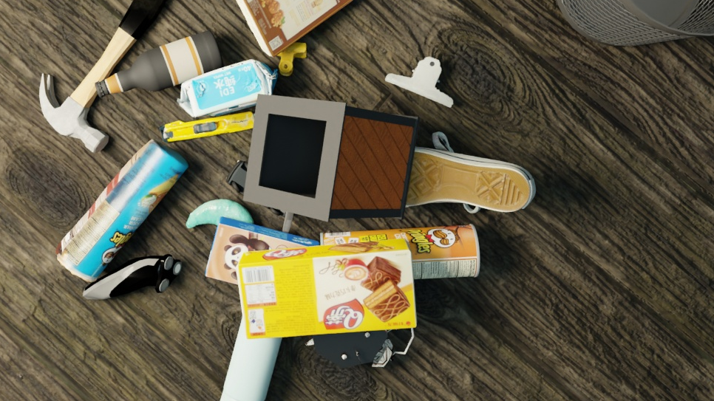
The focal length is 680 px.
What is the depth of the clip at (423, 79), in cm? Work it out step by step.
Edges: (385, 76), (453, 104)
Actual size parallel to the image plane ≈ 10.6 cm
Apparent size = sqrt((453 - 385)^2 + (104 - 76)^2) = 74 px
Distance from the camera = focal length * actual size / apparent size = 680 * 10.6 / 74 = 97.4 cm
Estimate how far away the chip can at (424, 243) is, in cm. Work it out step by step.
Edges: (319, 243), (477, 236)
Actual size parallel to the image plane ≈ 22.6 cm
Apparent size = sqrt((477 - 319)^2 + (243 - 236)^2) = 158 px
Distance from the camera = focal length * actual size / apparent size = 680 * 22.6 / 158 = 97.3 cm
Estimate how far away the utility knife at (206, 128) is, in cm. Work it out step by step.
Edges: (161, 133), (253, 121)
Actual size parallel to the image plane ≈ 13.9 cm
Apparent size = sqrt((253 - 161)^2 + (133 - 121)^2) = 93 px
Distance from the camera = focal length * actual size / apparent size = 680 * 13.9 / 93 = 101.6 cm
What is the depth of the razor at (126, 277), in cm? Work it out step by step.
Edges: (86, 285), (179, 273)
Actual size parallel to the image plane ≈ 14.2 cm
Apparent size = sqrt((179 - 86)^2 + (285 - 273)^2) = 94 px
Distance from the camera = focal length * actual size / apparent size = 680 * 14.2 / 94 = 102.7 cm
